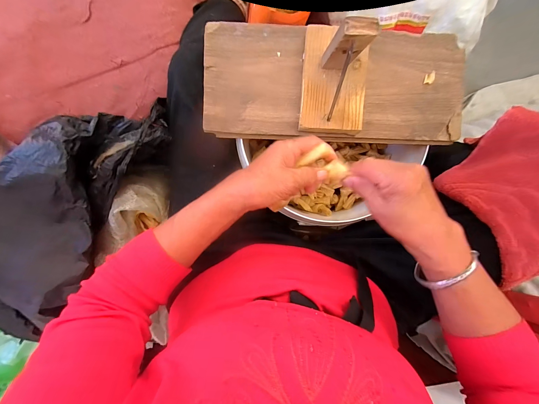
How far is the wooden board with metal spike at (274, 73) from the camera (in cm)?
30.2
